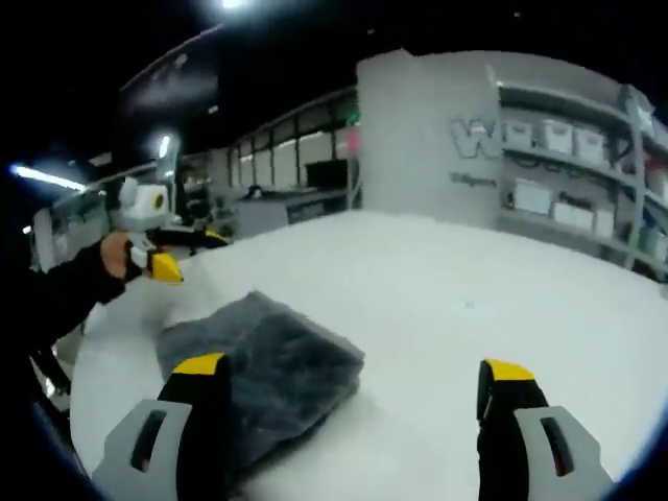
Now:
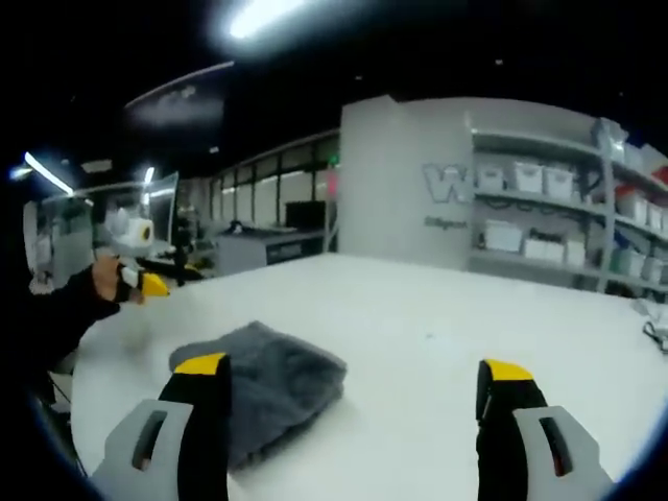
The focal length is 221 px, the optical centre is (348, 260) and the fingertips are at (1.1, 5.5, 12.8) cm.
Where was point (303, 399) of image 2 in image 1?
[305, 406]
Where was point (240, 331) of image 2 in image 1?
[246, 305]
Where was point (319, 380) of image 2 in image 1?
[330, 378]
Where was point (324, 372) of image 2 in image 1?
[336, 367]
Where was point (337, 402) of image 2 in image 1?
[353, 397]
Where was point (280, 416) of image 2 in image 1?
[279, 426]
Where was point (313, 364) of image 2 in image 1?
[325, 357]
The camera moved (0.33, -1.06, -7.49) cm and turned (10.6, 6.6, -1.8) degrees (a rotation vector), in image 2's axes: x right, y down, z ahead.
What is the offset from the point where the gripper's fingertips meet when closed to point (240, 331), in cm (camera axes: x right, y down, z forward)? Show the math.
In image 1: (246, 305)
Lens distortion: too large to triangulate
Depth: about 28.1 cm
Right of the camera: about -15.6 cm
Down from the camera: about 10.3 cm
Offset = (right, down, depth) - fingertips = (-15.6, 10.3, 28.1) - (1.1, 5.5, 12.8) = (-16.7, 4.8, 15.3) cm
Between the fingers? no
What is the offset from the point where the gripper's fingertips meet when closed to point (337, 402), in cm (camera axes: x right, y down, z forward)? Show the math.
In image 1: (353, 397)
Lens distortion: too large to triangulate
Depth: about 23.2 cm
Right of the camera: about -1.3 cm
Down from the camera: about 17.5 cm
Offset = (right, down, depth) - fingertips = (-1.3, 17.5, 23.2) - (1.1, 5.5, 12.8) = (-2.4, 12.0, 10.4) cm
Between the fingers? no
